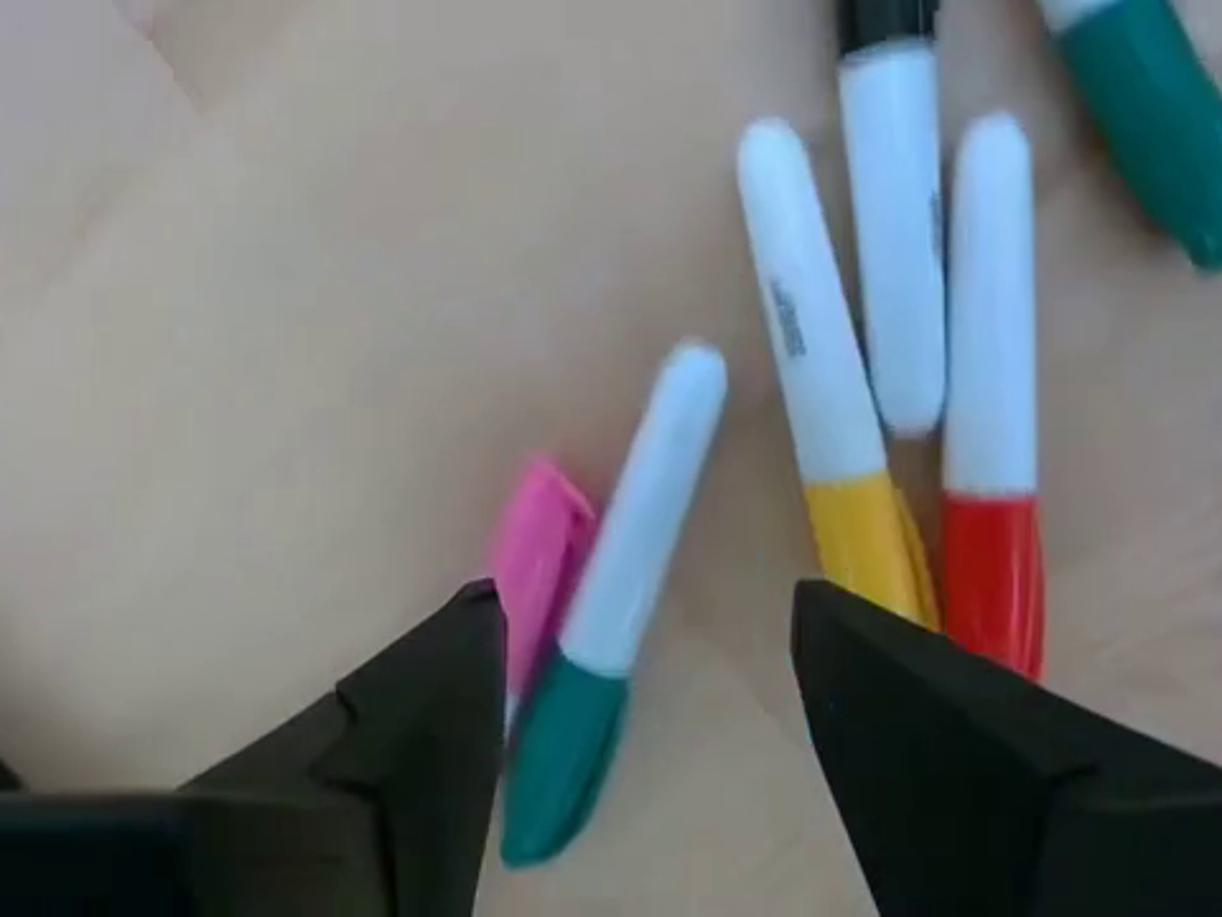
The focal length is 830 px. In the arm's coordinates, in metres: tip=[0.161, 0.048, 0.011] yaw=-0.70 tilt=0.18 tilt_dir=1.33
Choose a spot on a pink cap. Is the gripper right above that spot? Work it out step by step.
Pink cap: pixel (546, 526)
Going straight down, the gripper lands at: (642, 569)
Error right in the picture ≈ -0.014 m
Error up in the picture ≈ 0.006 m
Picture right, in the arm's axes = (cos(yaw), sin(yaw)) = (cos(-0.70), sin(-0.70)) = (0.765, -0.644)
Picture up, in the arm's axes = (-sin(yaw), cos(yaw)) = (0.644, 0.765)
Move = error right × picture right + error up × picture up = -0.014 × (0.765, -0.644) + 0.006 × (0.644, 0.765) = (-0.007, 0.014) m
Target = tip + move = (0.161, 0.048) + (-0.007, 0.014) = (0.154, 0.062) m
Distance to move = √((-0.007)² + 0.014²) = 0.016 m
Lined up (within 0.02 m)? 0.016 < 0.02, so yes
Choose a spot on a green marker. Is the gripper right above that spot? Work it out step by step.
Green marker: pixel (1151, 92)
Going straight down, the gripper lands at: (642, 569)
Error right in the picture ≈ 0.068 m
Error up in the picture ≈ 0.067 m
Picture right, in the arm's axes = (cos(yaw), sin(yaw)) = (cos(-0.70), sin(-0.70)) = (0.765, -0.644)
Picture up, in the arm's axes = (-sin(yaw), cos(yaw)) = (0.644, 0.765)
Move = error right × picture right + error up × picture up = 0.068 × (0.765, -0.644) + 0.067 × (0.644, 0.765) = (0.095, 0.007) m
Target = tip + move = (0.161, 0.048) + (0.095, 0.007) = (0.256, 0.055) m
Distance to move = √(0.095² + 0.007²) = 0.095 m
Lined up (within 0.02 m)? 0.095 ≥ 0.02, so no
